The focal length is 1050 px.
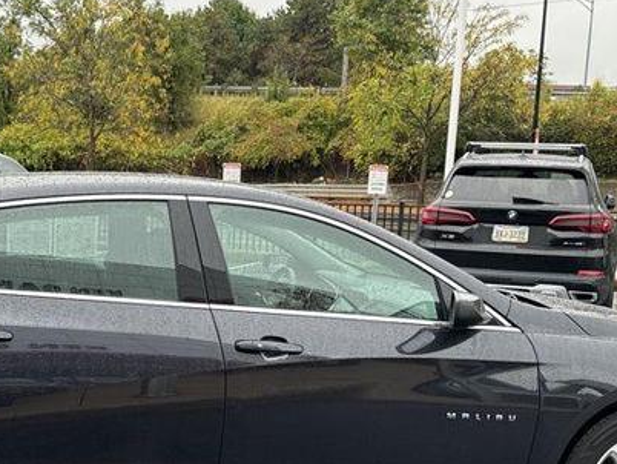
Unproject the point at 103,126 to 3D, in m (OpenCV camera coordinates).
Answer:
(-6.62, -3.41, 34.02)

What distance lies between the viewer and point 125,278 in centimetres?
399

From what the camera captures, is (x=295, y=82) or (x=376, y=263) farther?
(x=295, y=82)

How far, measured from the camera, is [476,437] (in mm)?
4257

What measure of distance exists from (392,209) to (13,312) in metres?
17.1

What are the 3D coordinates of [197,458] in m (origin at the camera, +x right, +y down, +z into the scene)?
(-0.42, 0.86, 3.92)

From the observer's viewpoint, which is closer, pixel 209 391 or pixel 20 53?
pixel 209 391

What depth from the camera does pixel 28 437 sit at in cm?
373

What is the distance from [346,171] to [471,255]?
121 ft

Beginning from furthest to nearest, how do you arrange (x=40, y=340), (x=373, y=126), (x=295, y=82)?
(x=295, y=82) → (x=373, y=126) → (x=40, y=340)

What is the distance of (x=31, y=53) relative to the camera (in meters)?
36.9

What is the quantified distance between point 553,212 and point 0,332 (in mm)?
7049

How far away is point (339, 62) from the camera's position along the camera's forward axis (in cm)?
8015

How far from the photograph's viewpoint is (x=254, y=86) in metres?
72.5

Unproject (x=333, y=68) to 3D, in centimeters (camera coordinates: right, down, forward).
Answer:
(174, -1214, 8146)

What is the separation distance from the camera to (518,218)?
392 inches

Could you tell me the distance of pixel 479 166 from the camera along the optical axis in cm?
1030

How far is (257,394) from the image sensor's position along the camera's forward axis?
156 inches

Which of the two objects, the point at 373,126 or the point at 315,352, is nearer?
the point at 315,352

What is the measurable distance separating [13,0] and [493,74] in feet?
75.4

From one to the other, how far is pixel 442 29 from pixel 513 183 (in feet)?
80.9

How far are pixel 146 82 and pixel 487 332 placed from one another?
102ft

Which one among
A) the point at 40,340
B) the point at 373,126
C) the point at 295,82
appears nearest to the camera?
the point at 40,340
